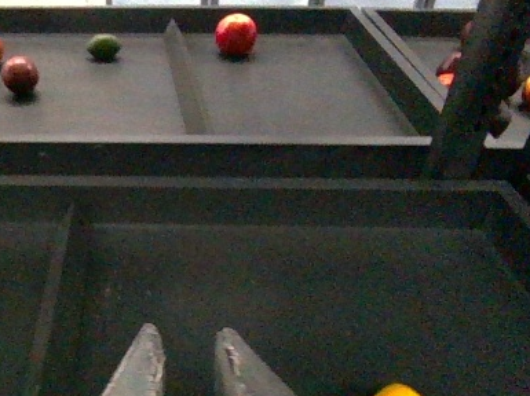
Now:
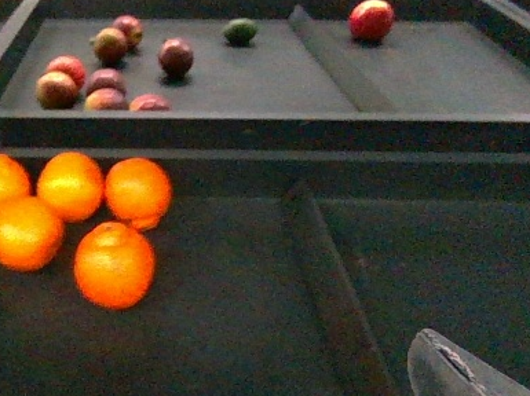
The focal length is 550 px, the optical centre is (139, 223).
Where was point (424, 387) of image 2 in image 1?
on the gripper
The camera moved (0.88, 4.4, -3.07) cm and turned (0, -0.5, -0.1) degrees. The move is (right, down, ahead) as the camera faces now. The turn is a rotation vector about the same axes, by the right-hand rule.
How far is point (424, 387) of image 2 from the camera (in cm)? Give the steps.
Match in image 1: it moves with the camera, so can't triangulate
Estimated depth ~ 9.6 cm
